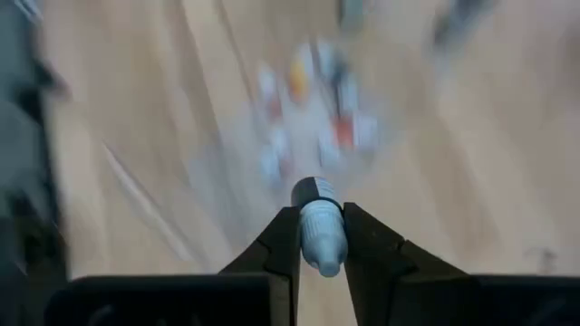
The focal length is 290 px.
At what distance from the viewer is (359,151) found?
0.30 metres

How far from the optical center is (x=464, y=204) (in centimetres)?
28.8

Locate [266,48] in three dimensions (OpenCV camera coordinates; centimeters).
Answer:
(-2.7, -13.5, 33.9)

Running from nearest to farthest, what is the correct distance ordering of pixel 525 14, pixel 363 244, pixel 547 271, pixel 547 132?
pixel 363 244
pixel 547 271
pixel 547 132
pixel 525 14

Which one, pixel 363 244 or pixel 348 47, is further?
pixel 348 47

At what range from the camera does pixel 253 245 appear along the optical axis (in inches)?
2.80

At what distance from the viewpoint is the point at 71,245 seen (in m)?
0.30

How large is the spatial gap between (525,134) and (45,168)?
0.51 m

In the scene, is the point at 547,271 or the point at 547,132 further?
the point at 547,132

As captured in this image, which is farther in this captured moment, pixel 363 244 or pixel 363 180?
pixel 363 180

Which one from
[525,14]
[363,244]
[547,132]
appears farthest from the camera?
[525,14]

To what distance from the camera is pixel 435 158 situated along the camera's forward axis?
0.30 metres

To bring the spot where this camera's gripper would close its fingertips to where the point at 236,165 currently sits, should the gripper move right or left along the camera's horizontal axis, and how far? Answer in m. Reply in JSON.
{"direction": "left", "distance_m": 0.067}

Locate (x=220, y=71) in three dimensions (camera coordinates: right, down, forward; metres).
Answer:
(-0.080, -0.106, 0.335)

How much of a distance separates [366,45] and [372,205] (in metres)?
0.18

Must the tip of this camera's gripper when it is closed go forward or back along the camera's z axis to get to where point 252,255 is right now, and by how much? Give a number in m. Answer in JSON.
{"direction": "back", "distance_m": 0.043}

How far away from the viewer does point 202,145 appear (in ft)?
1.04

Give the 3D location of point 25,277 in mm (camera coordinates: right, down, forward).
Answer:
(-266, 113, 292)

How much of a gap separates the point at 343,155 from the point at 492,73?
7.49 inches

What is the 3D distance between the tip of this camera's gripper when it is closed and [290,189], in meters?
0.19

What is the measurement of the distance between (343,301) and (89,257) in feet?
0.84

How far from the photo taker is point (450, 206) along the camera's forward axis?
0.945 ft

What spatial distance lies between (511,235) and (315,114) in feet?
0.74

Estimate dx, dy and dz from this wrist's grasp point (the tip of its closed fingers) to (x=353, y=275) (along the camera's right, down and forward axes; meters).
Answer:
(0.008, 0.014, -0.025)

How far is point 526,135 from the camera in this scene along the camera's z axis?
30.1 centimetres

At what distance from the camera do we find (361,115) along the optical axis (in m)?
0.31

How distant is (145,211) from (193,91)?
0.458ft
